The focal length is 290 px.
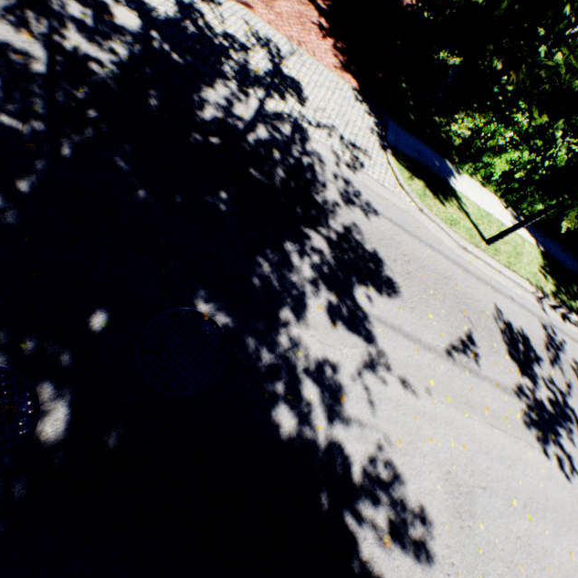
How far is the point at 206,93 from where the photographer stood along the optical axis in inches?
238

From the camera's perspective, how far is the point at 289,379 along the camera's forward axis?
4380mm

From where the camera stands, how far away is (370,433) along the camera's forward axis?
458 cm

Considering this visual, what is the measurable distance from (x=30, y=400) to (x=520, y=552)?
7.52 m

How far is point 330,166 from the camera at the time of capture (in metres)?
6.79

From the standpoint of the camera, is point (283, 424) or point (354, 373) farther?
point (354, 373)

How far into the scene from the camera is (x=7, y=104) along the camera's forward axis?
425 cm

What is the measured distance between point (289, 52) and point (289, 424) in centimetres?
930

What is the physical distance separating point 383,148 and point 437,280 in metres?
3.98

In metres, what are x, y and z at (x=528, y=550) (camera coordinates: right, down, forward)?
(4.04, 4.41, 4.93)

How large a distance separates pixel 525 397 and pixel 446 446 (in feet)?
9.46

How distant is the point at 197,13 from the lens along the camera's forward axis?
6938 millimetres

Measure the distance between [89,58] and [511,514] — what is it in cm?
1089

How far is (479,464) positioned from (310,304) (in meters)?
4.18

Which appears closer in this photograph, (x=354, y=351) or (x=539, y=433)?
(x=354, y=351)

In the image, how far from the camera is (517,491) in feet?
17.5

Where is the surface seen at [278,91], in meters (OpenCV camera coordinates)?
(-0.26, -4.76, 7.07)

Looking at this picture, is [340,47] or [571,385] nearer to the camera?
[571,385]

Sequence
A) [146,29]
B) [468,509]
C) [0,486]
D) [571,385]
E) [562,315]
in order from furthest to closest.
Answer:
[562,315] > [571,385] > [146,29] > [468,509] > [0,486]

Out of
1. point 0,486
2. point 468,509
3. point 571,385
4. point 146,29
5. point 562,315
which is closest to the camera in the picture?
point 0,486

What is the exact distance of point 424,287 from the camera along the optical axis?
6512mm

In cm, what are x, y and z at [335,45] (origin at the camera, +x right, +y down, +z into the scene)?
(145, -761, 914)

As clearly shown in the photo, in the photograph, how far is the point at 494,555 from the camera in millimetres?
4632
